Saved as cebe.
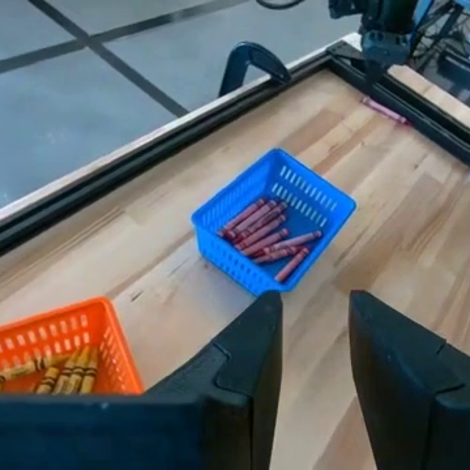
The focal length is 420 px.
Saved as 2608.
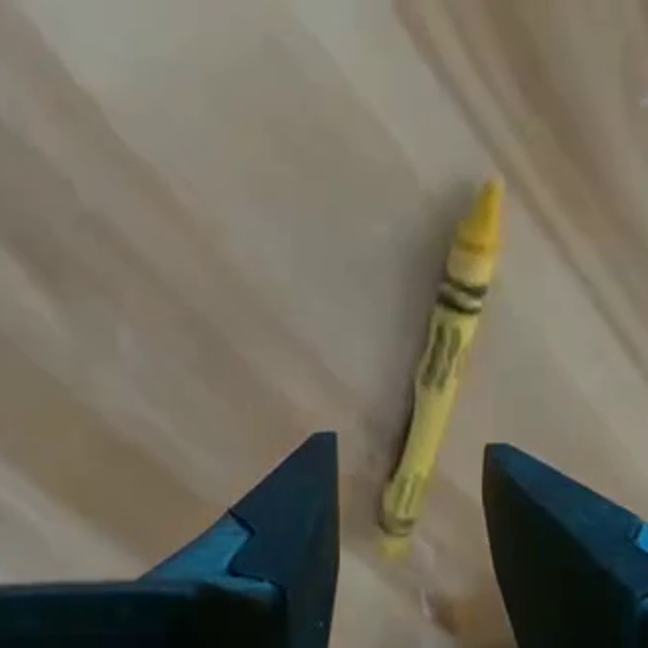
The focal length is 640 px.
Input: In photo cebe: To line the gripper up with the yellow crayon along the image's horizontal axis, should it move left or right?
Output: left
